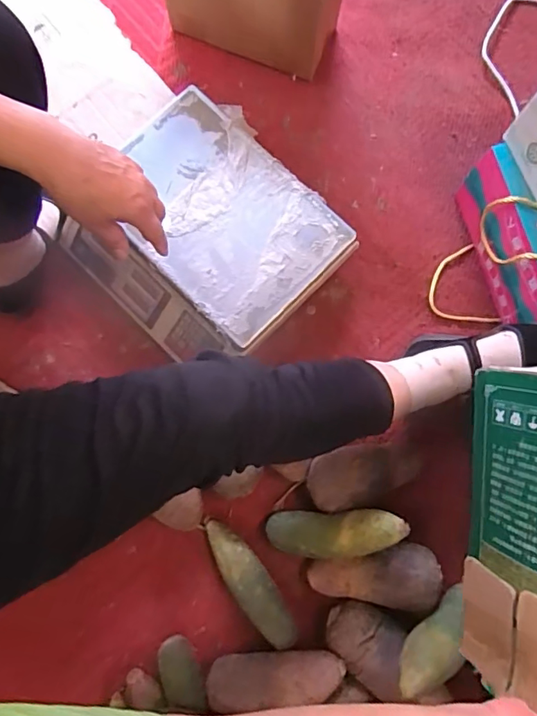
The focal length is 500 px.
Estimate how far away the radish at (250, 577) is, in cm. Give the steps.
Edges: (207, 520), (291, 647)
Real span ≈ 20.3 cm
Apparent span = √((291 - 207)² + (647 - 520)²) = 152 px
Distance from the camera = focal length · real span / apparent span = 500 · 20.3 / 152 = 66.8 cm
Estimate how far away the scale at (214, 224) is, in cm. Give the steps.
Edges: (123, 146), (291, 315)
Real span ≈ 35.1 cm
Apparent span = √((291 - 123)² + (315 - 146)²) = 238 px
Distance from the camera = focal length · real span / apparent span = 500 · 35.1 / 238 = 73.7 cm
